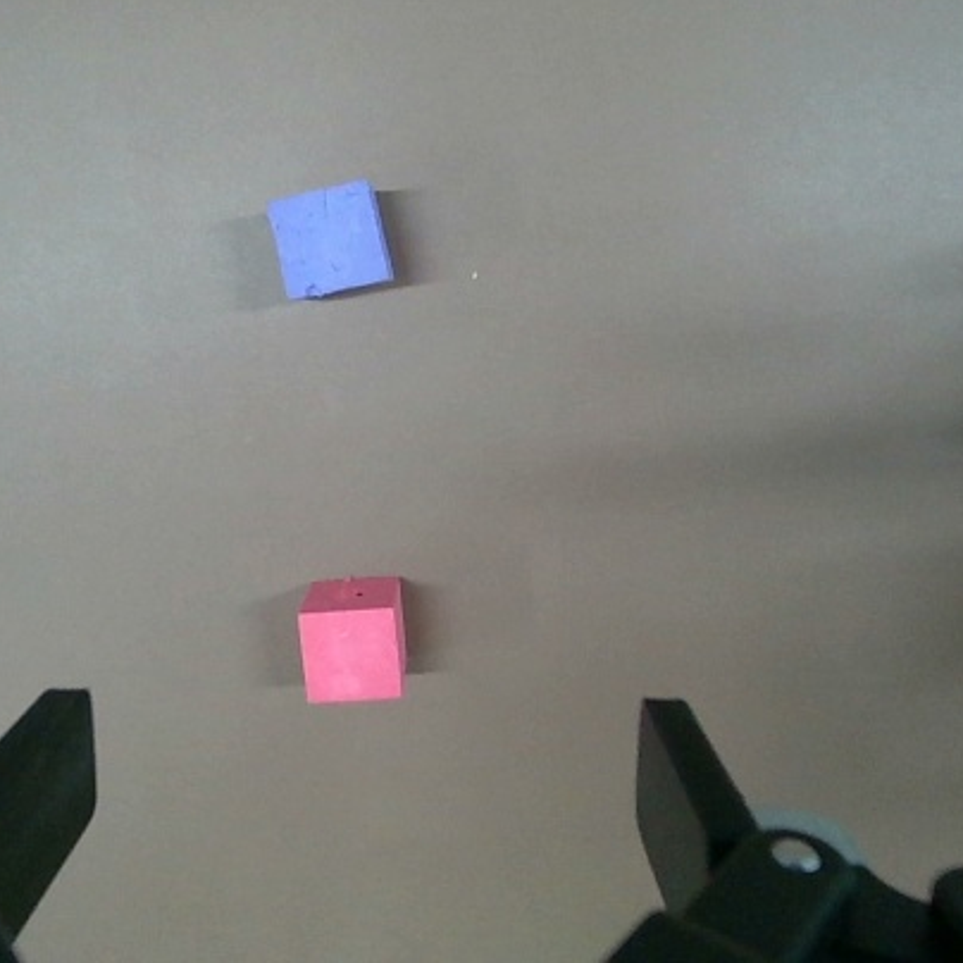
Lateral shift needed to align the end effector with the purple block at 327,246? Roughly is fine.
left 2 in

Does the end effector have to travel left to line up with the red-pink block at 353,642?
yes

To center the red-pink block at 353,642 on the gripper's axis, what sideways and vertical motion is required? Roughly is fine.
left 1 in / down 5 in

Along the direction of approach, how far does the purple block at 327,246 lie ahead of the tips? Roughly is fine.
15 in

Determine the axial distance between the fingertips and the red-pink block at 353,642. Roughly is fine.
16 in

